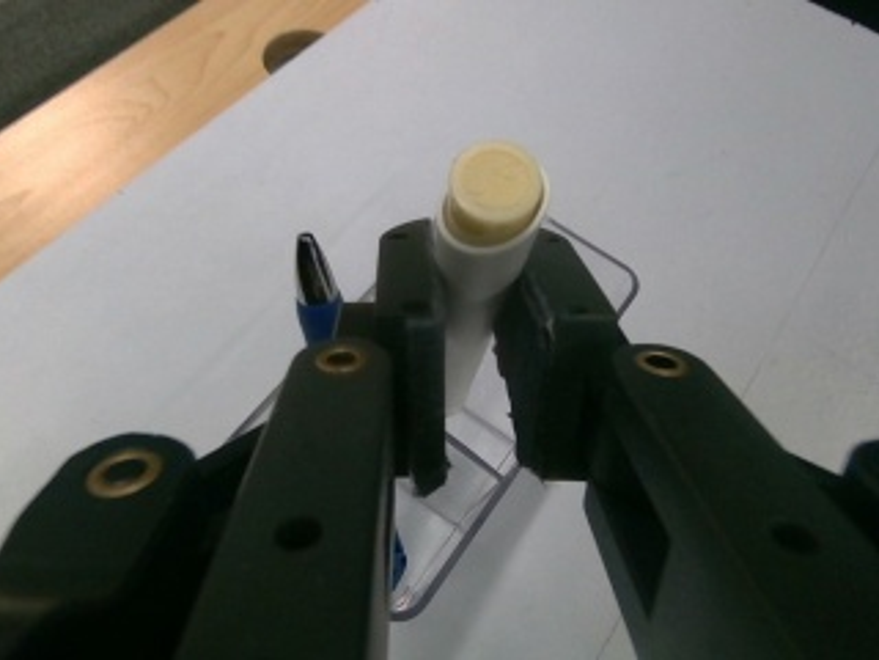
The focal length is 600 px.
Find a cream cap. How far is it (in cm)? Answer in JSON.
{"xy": [495, 177], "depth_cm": 8.5}
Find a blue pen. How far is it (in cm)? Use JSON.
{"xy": [317, 292], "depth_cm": 13.8}
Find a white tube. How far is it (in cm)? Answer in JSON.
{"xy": [490, 215], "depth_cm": 8.4}
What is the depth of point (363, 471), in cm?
6.2
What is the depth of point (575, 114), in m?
0.338
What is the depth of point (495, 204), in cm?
8.4
